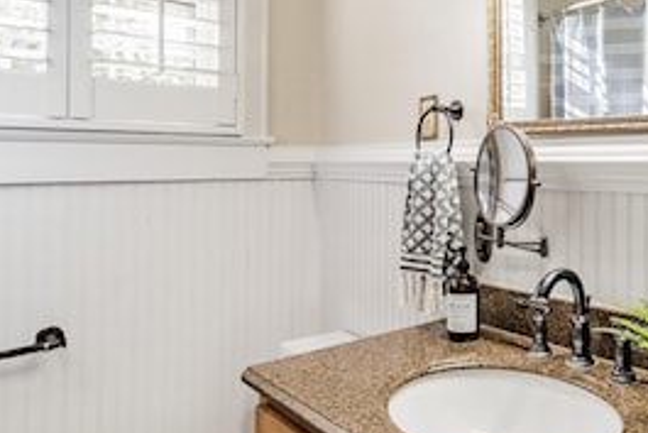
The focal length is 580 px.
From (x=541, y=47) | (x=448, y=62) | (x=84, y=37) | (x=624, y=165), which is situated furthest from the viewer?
(x=84, y=37)

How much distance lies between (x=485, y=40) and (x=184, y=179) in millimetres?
1062

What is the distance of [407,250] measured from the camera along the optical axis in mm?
1527

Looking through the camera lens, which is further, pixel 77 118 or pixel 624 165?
pixel 77 118

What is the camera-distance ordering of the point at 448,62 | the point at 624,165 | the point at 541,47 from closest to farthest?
1. the point at 624,165
2. the point at 541,47
3. the point at 448,62

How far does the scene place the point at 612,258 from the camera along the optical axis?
108 centimetres

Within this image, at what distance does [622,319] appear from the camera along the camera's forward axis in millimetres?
1036

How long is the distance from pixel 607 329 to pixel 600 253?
158mm

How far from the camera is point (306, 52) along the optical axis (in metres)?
2.17

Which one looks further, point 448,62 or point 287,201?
point 287,201

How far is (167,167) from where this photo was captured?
77.8 inches

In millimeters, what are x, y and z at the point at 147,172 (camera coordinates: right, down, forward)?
(-476, -143, 1957)

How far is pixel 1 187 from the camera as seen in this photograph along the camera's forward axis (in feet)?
5.93

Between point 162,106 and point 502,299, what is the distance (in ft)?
3.96

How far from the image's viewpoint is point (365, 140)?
1909mm

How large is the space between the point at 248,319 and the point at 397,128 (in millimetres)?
841

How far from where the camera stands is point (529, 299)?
1.26 metres

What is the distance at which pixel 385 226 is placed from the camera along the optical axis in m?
1.81

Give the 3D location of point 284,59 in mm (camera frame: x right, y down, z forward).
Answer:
(-111, -560, 2139)

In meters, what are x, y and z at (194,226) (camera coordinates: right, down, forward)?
(-0.36, 0.02, 2.04)

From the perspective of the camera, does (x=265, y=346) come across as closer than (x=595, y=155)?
No

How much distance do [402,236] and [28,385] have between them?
1.05m

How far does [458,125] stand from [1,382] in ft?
4.40
